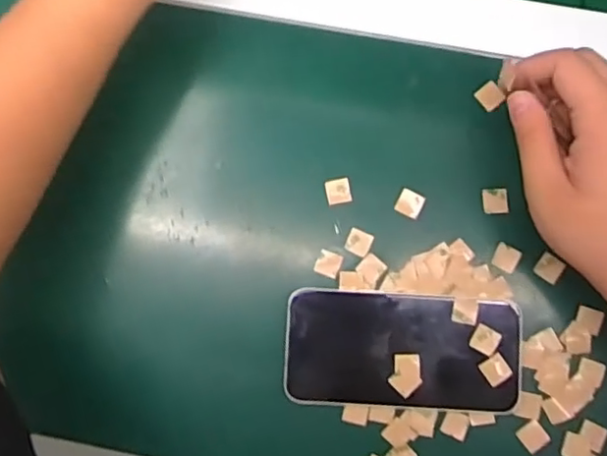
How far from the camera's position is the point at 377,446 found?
391 mm

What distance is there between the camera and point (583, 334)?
1.286 feet

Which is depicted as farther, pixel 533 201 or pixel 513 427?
pixel 513 427

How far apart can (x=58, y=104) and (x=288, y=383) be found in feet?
0.697

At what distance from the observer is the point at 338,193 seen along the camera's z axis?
0.403 metres

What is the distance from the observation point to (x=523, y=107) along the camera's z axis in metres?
0.348

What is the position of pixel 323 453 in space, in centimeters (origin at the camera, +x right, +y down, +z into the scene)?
(1.3, 14.5, 39.5)

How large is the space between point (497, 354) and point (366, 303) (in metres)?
0.087

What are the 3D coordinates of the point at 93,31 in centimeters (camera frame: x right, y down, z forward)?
(-11.4, -10.6, 33.3)

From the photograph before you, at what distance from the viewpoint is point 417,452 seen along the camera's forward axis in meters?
0.389

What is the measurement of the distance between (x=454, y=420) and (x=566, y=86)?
8.30 inches

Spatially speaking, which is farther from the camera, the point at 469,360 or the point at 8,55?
the point at 469,360

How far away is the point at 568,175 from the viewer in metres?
0.331

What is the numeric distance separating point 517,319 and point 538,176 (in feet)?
0.332

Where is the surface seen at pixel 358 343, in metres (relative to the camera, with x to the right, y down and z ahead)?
(0.035, 0.073, 0.387)

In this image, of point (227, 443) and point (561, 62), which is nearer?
point (561, 62)

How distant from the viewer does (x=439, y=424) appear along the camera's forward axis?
1.278 ft

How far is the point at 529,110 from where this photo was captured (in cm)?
34.6

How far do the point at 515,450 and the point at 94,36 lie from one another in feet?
1.152

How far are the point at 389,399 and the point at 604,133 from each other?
19.8 centimetres

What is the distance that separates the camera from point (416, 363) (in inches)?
15.16
